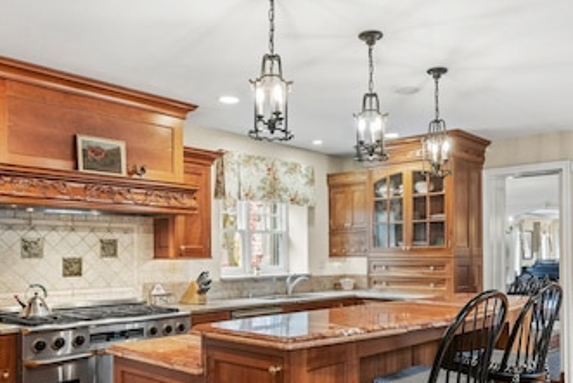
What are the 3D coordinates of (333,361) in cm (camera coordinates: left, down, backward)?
(-17, 61, -204)

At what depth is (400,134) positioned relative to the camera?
18.8 ft

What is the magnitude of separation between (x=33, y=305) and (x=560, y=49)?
3651 millimetres

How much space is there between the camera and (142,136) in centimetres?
441

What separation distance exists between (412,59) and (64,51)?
2046 mm

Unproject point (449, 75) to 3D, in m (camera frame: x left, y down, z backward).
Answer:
(-1.08, -0.76, -3.83)

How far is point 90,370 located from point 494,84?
10.9 feet

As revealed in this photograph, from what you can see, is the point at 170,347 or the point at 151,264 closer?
the point at 170,347

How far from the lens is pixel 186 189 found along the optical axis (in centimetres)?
457

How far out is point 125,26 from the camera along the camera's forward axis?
3.15 m

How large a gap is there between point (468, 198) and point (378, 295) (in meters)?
1.34

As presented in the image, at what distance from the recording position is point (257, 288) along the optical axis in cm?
587

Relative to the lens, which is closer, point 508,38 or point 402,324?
point 402,324

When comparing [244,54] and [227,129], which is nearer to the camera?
[244,54]

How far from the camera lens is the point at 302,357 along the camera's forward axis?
192cm

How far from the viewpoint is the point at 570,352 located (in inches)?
208

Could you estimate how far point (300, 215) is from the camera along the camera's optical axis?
6.55m

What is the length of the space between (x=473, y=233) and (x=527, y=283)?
62.4 inches

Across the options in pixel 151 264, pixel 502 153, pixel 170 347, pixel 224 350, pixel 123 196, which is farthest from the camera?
pixel 502 153

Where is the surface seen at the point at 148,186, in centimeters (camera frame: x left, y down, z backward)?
(99, -3, -429)

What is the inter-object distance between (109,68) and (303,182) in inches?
115

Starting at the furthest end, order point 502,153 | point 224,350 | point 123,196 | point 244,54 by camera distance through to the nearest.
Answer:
point 502,153, point 123,196, point 244,54, point 224,350

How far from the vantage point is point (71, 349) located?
12.1ft
